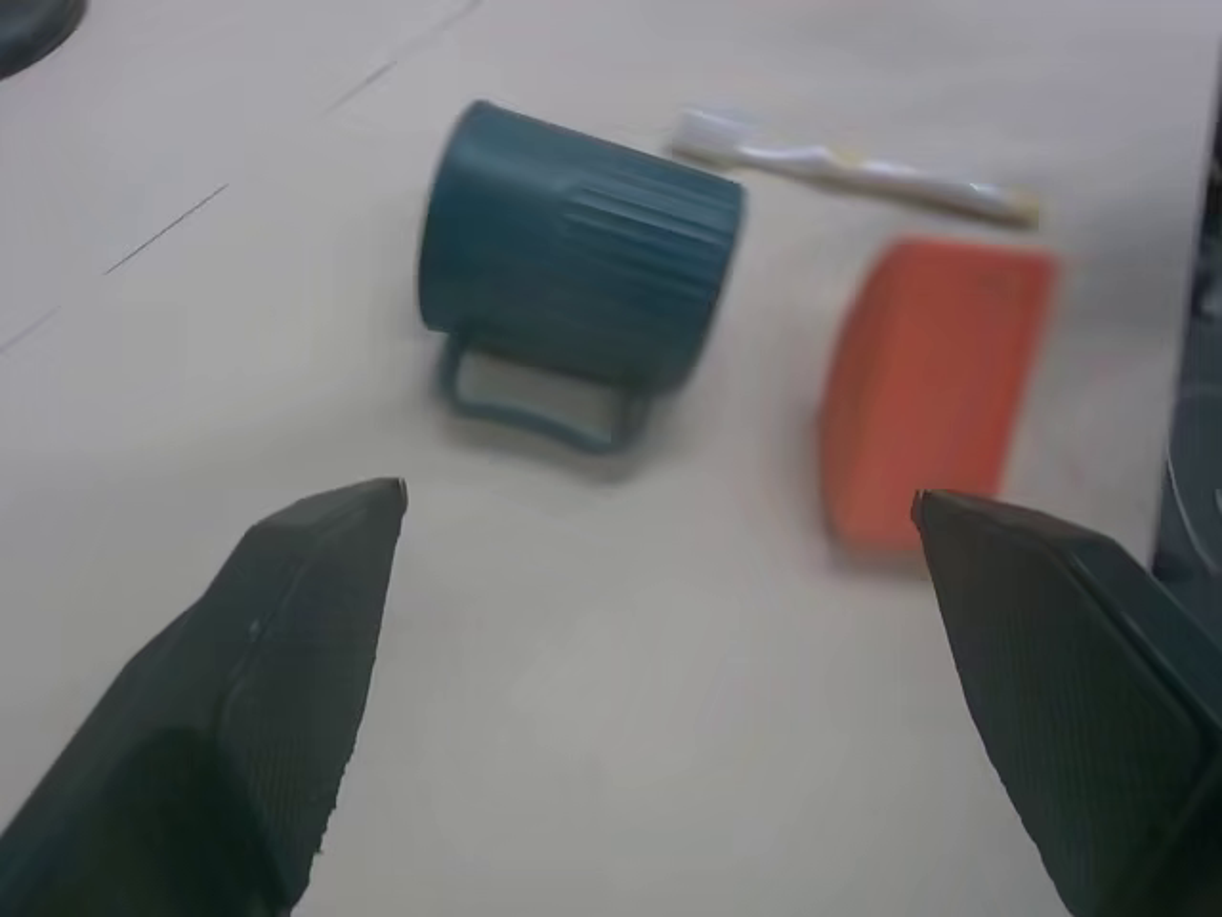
Question: I'd like to know the width of the mug @ (x=575, y=249). Answer in mm. Use a full sentence.
Answer: Edge to edge, the mug @ (x=575, y=249) spans 89 millimeters.

Question: What's the 3D distance the mug @ (x=575, y=249) to the toothbrush @ (x=711, y=134) in mm? Tell me briefly.
Answer: Straight-line distance, the mug @ (x=575, y=249) to the toothbrush @ (x=711, y=134): 144 millimeters.

